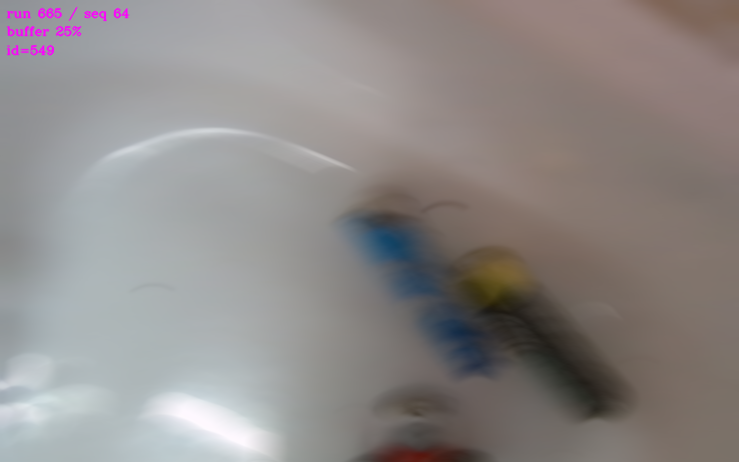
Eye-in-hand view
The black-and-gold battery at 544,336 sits 8.3 cm from the camera.
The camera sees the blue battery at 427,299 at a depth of 8.0 cm.
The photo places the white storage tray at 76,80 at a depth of 8.4 cm.
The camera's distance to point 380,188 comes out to 8.4 cm.
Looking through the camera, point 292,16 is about 8.3 cm away.
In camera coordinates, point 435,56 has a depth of 8.5 cm.
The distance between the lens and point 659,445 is 9.7 cm.
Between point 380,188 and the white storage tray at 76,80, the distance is 5.9 cm.
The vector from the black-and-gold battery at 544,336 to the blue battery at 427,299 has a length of 2.7 cm.
